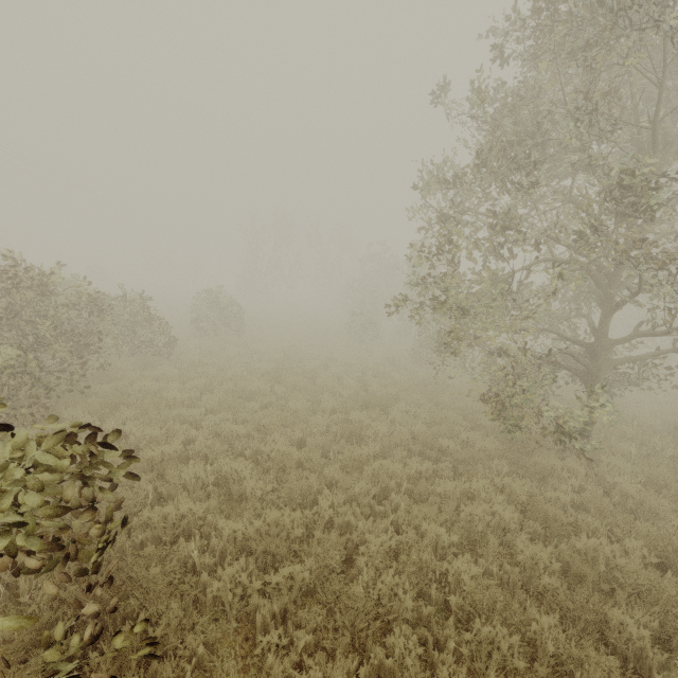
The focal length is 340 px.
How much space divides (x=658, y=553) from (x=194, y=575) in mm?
6902

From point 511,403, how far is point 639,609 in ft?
11.3

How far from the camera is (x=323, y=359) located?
50.9 feet

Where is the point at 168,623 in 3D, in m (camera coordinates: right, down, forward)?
(-1.88, 3.14, 3.75)

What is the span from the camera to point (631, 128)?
24.0ft

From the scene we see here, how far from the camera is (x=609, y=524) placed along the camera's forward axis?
5.96 meters

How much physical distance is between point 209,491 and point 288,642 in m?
3.04

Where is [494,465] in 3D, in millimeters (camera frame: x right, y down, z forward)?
(3350, 2732, 7316)

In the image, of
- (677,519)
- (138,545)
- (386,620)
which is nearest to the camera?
(386,620)

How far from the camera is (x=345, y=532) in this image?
197 inches

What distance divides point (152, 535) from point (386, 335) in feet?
71.3

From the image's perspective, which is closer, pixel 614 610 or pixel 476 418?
pixel 614 610

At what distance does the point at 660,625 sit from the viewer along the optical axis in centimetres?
416

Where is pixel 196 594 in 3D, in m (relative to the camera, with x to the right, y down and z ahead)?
(-1.77, 3.17, 4.21)

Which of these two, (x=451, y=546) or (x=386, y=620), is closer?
(x=386, y=620)

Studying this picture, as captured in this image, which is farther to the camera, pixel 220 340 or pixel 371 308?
pixel 371 308

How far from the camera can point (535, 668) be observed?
3.40m

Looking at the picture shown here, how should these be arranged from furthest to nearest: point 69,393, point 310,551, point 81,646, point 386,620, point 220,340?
point 220,340, point 69,393, point 310,551, point 386,620, point 81,646

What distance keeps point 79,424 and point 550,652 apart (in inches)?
197

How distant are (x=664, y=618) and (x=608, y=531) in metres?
2.05

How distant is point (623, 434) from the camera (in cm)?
994

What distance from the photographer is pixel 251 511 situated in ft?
16.8

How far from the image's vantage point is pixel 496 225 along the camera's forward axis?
22.6 ft
